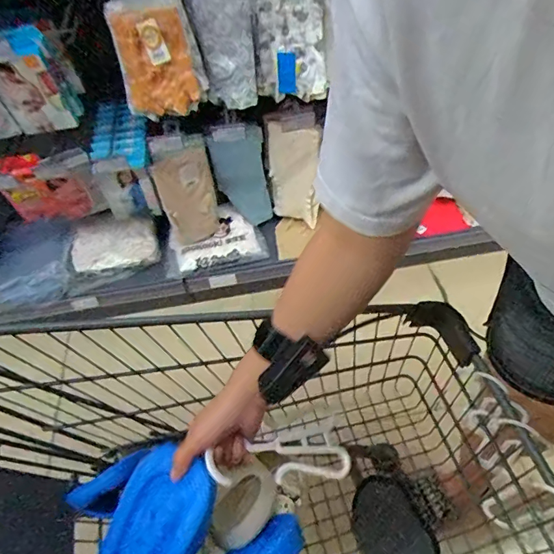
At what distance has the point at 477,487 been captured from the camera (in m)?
0.597

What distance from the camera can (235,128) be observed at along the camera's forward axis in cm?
103.4

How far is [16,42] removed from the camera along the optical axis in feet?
2.813

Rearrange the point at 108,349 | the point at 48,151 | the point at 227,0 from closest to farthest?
the point at 108,349 < the point at 227,0 < the point at 48,151

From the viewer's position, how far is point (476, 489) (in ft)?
1.962

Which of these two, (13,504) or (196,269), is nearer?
(13,504)

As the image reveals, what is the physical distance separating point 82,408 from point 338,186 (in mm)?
494

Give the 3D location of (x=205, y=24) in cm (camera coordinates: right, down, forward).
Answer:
(-15.5, -54.9, 95.7)

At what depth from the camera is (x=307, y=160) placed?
122.8 cm

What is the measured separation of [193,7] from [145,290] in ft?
2.538

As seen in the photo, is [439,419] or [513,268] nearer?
[513,268]

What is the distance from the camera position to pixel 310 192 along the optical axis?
1.309 meters

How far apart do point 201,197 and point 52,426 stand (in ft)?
2.472

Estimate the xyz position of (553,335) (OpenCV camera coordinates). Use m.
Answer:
(0.331, 0.070, 0.528)

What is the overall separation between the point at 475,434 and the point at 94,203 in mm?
1071

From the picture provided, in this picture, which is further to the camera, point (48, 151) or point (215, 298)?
point (215, 298)

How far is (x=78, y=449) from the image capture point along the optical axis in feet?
2.285

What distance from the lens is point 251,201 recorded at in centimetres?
137.9

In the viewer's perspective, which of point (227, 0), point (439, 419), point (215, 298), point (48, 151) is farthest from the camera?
point (215, 298)

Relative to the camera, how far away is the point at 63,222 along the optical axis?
127.7 centimetres

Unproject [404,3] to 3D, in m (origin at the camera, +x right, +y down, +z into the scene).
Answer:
(0.062, -0.134, 0.215)

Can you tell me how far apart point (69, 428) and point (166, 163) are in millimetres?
687
